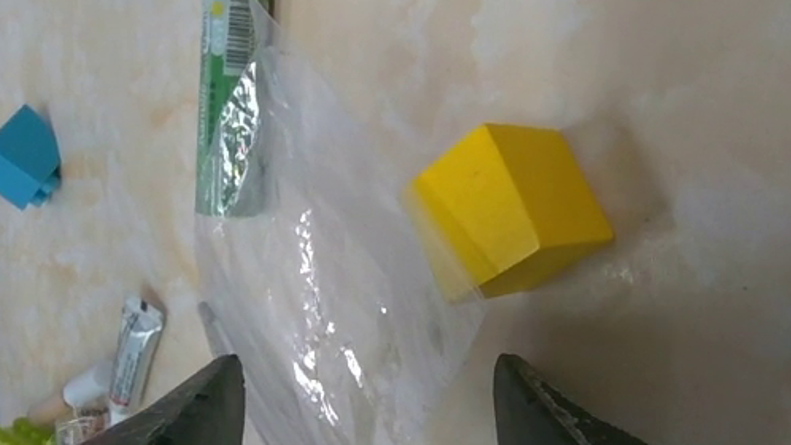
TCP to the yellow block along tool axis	0.6 centimeters.
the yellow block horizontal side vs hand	Right.
